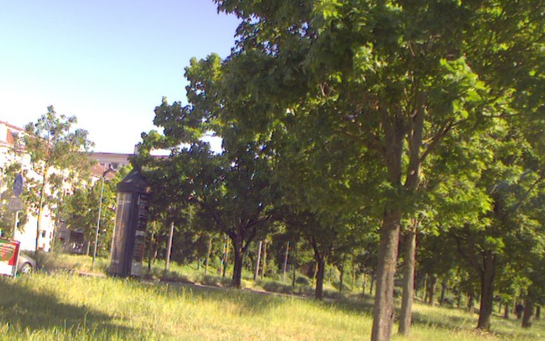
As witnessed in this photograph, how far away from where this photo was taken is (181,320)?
14.5 metres

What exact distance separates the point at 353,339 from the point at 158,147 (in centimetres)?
1670

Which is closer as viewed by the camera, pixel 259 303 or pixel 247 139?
pixel 247 139

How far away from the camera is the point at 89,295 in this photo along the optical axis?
14.6 meters

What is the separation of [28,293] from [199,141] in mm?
18454

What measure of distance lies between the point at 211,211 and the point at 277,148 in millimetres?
4175

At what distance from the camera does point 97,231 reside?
74.6 metres

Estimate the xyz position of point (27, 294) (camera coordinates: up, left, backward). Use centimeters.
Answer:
(-252, 524, -1337)

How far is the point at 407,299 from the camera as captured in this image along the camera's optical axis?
18.7 meters

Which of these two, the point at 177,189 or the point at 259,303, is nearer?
the point at 259,303

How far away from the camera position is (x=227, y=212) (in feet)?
92.0

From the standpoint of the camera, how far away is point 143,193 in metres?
28.2

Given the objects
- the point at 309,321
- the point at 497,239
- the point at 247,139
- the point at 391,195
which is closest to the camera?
the point at 391,195

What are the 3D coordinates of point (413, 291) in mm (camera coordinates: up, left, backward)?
(-3208, -3750, -18774)

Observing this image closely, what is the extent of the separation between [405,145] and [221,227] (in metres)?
21.5

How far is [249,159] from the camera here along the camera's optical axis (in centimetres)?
2798

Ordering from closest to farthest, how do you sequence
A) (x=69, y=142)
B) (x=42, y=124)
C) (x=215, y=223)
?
1. (x=215, y=223)
2. (x=42, y=124)
3. (x=69, y=142)

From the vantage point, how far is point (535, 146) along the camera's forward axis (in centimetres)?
921

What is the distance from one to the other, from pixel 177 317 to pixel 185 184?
1320cm

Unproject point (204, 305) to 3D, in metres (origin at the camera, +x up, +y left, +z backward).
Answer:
(-3.43, 1.77, -17.23)

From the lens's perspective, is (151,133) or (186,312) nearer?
(186,312)

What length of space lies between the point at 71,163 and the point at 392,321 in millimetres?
29794

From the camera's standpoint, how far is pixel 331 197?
10357 mm
